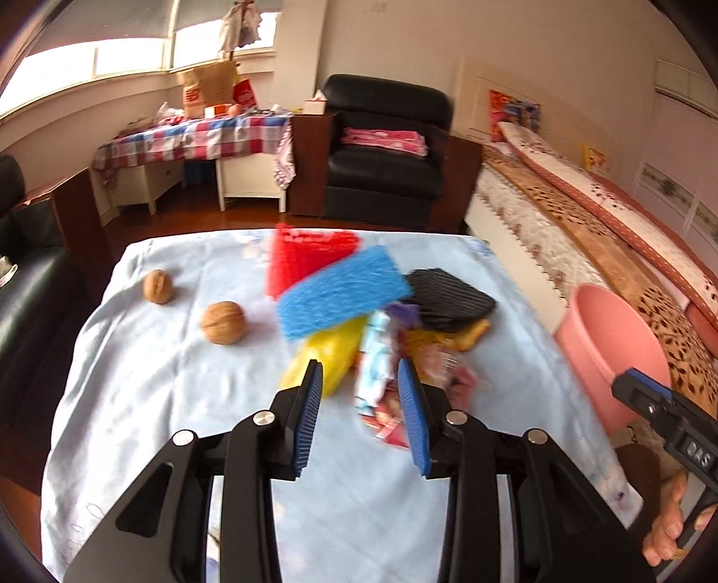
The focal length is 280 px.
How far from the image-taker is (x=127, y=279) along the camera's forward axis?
0.742 ft

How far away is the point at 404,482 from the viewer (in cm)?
15.2

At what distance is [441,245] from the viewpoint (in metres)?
0.353

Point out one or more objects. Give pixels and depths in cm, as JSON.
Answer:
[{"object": "yellow wrapper", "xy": [331, 358], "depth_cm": 18.1}, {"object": "table", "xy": [147, 403], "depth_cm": 15.6}]

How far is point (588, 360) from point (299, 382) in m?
0.296

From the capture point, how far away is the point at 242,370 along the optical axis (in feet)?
0.654

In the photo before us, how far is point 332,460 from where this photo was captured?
0.524ft

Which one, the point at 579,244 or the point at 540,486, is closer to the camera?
the point at 540,486

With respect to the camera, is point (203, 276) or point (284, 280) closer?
point (284, 280)

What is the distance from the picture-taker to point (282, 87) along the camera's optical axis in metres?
1.369

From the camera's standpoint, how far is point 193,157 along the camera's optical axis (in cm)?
107.5

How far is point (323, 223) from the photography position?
134.6cm

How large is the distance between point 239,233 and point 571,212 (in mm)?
955

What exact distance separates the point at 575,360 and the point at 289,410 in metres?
0.321

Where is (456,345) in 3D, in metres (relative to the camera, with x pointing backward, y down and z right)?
(-0.235, 0.044, 0.086)

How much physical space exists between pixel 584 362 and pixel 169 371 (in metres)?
0.412

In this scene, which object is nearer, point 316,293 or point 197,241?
point 316,293

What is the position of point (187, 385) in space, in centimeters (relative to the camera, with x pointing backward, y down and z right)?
(-17.8, 7.0, -13.6)
